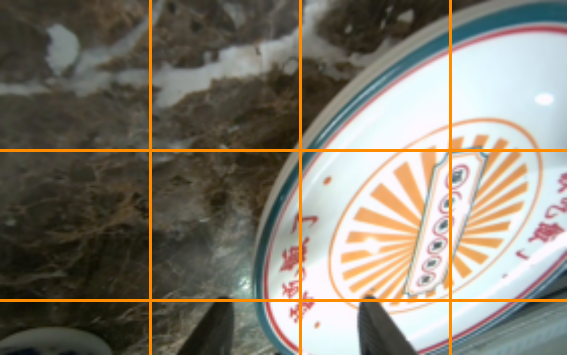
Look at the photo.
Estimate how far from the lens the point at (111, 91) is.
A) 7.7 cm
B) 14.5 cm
A
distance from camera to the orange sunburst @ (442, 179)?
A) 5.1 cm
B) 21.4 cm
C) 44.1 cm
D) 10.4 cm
D
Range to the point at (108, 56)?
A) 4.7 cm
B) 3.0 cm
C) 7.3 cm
C
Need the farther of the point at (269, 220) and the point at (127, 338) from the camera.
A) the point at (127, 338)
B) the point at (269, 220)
A
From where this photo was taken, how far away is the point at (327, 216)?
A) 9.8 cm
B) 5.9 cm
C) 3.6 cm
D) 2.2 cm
A
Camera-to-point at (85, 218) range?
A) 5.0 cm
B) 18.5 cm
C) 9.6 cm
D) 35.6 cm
C
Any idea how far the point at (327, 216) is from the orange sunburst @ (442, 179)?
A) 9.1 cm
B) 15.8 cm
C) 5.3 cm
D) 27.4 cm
C
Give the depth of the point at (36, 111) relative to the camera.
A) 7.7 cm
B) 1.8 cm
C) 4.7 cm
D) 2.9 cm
A
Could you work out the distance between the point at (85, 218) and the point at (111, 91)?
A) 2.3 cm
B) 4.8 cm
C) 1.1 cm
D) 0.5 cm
B
